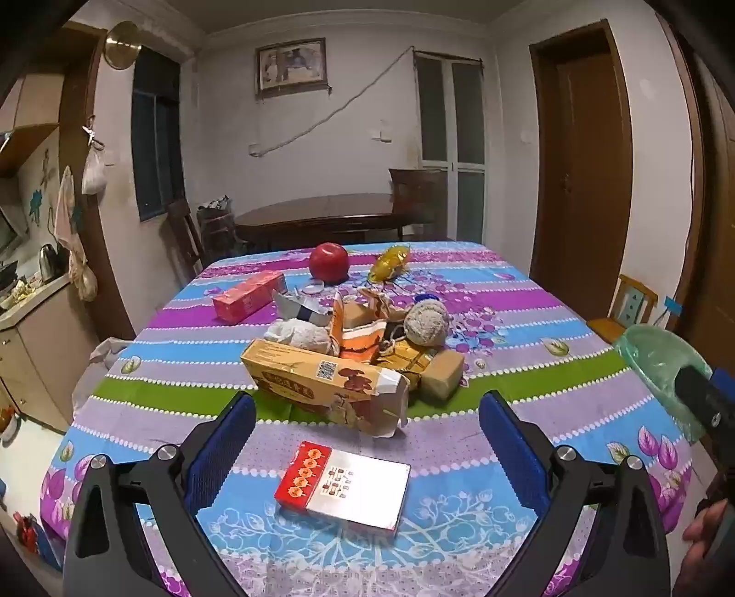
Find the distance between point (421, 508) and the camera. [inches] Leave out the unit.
6.5
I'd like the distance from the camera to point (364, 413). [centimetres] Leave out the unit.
22.5
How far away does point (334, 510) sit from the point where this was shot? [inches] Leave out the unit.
6.1
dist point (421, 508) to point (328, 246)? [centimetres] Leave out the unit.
45.0
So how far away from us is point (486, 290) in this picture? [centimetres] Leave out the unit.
47.5
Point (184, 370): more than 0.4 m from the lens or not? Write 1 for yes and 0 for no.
0
